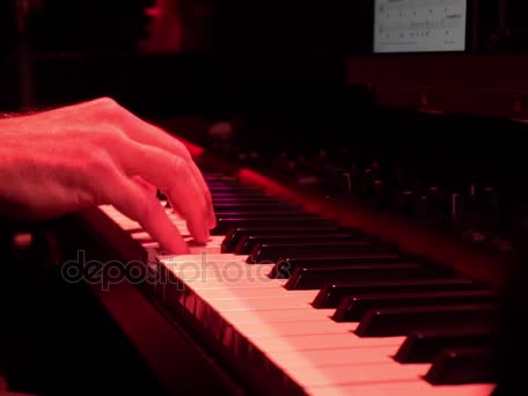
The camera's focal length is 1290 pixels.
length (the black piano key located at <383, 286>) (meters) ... 0.090
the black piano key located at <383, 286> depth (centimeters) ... 60.7
